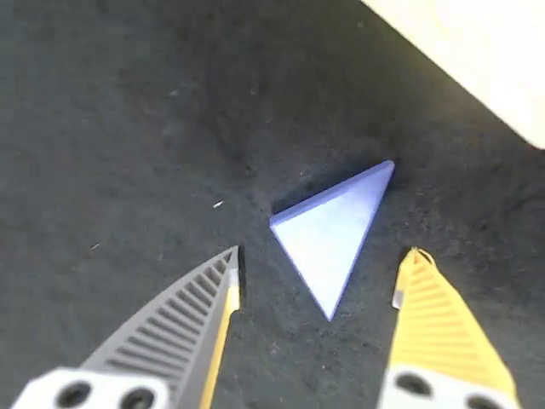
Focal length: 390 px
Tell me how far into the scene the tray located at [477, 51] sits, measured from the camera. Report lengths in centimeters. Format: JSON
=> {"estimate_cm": 12.0}
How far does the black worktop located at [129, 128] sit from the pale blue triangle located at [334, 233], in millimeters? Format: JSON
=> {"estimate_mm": 86}
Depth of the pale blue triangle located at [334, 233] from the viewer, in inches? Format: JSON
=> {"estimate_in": 5.6}
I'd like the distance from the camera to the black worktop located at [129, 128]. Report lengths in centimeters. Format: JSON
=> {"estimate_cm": 14.7}
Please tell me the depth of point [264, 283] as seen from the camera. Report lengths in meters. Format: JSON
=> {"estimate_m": 0.167}
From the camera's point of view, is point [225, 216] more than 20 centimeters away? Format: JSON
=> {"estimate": false}
